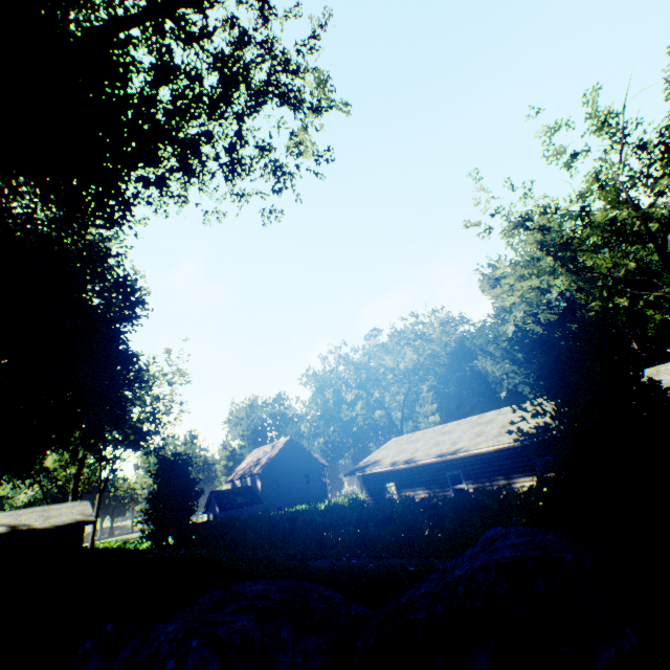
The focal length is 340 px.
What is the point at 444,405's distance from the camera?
2879 inches

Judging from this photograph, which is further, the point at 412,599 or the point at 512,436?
the point at 512,436

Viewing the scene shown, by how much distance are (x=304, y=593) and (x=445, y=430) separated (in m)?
22.3

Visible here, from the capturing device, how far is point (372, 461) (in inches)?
970

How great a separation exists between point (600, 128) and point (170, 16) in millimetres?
24916

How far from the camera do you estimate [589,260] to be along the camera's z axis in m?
32.0

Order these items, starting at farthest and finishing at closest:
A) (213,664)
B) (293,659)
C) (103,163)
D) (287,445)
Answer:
(287,445) > (103,163) > (293,659) > (213,664)

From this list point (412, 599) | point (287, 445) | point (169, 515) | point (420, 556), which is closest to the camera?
point (412, 599)

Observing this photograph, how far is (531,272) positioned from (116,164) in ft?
93.9

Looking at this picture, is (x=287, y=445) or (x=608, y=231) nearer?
(x=608, y=231)

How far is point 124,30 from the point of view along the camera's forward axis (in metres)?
8.88

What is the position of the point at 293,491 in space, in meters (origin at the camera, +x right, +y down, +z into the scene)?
(-5.76, 21.78, 46.62)

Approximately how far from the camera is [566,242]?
2827cm

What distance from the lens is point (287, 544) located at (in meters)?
15.8

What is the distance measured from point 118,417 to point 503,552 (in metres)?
33.6

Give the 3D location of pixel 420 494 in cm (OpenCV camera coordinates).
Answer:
(530, 993, 2083)

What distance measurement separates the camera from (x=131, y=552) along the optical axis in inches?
214

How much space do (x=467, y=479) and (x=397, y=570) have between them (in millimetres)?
15007

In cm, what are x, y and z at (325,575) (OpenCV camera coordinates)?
(-15, 352, 491)

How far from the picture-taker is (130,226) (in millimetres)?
18438

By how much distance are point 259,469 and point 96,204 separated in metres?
38.3

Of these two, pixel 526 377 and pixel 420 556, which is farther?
pixel 420 556

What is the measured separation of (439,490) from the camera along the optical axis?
19.9 metres
